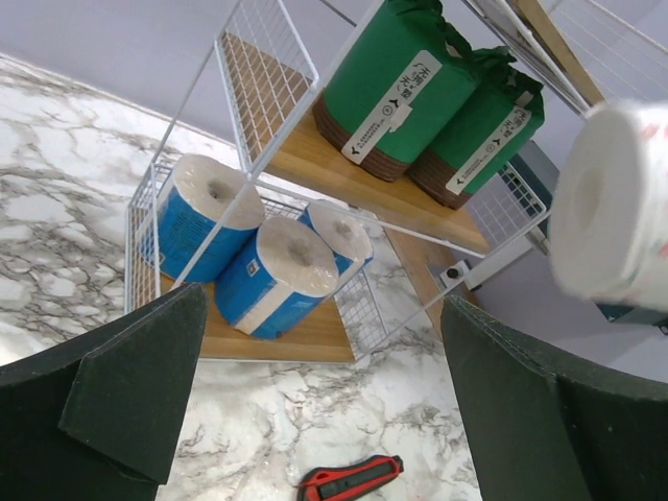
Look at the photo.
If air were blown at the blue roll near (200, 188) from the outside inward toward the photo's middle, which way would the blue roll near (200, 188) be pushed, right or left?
Right
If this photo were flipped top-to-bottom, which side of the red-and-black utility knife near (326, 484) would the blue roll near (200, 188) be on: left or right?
Left
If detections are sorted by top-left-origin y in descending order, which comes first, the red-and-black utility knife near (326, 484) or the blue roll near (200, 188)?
The red-and-black utility knife
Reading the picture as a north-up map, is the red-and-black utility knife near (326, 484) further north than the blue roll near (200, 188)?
No
